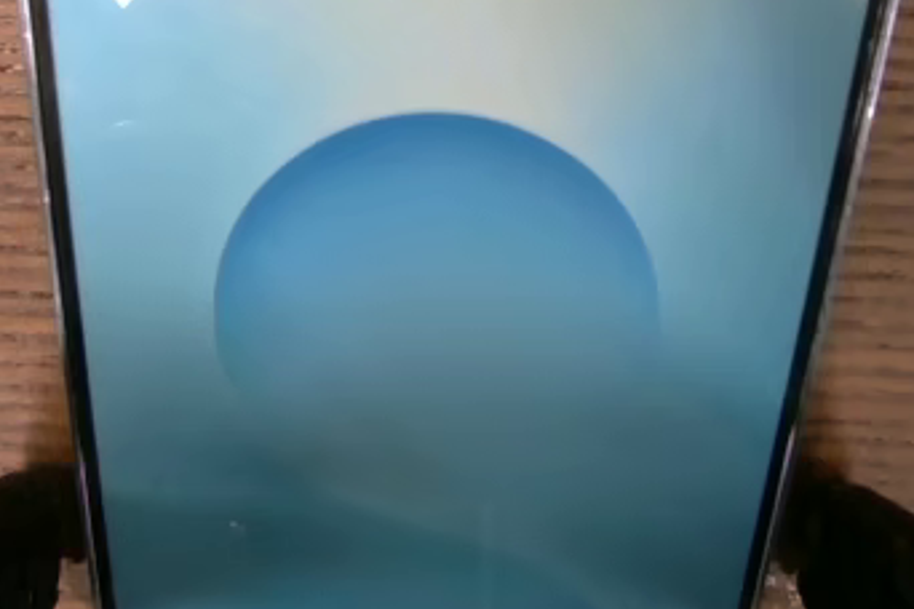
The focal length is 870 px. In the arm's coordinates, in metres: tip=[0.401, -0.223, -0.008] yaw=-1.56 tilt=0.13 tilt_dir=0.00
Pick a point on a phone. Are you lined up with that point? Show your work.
Phone: pixel (458, 14)
Where the gripper would land: (436, 524)
Gap right in the picture ≈ 0.002 m
Gap up in the picture ≈ 0.055 m
Picture right, in the arm's axes = (cos(yaw), sin(yaw)) = (cos(-1.56), sin(-1.56)) = (0.011, -1.000)
Picture up, in the arm's axes = (-sin(yaw), cos(yaw)) = (1.000, 0.011)
Move = gap right · picture right + gap up · picture up = 0.002 · (0.011, -1.000) + 0.055 · (1.000, 0.011) = (0.055, -0.001) m
Goal = tip + move = (0.401, -0.223) + (0.055, -0.001) = (0.456, -0.224) m
Distance to move = √(0.055² + (-0.001)²) = 0.055 m
Lined up (within 0.02 m)? 0.055 ≥ 0.02, so no
